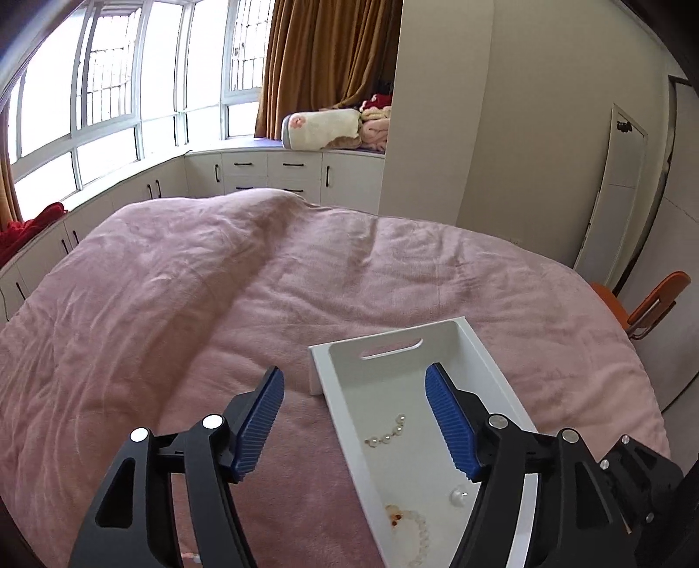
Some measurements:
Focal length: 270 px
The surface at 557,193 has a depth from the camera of 100.9 centimetres.
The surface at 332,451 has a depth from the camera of 26.7 centimetres.
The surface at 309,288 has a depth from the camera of 44.6 centimetres.
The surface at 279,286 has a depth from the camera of 43.8 centimetres.
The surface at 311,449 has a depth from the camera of 26.3 centimetres.
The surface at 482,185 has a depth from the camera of 107.2 centimetres.
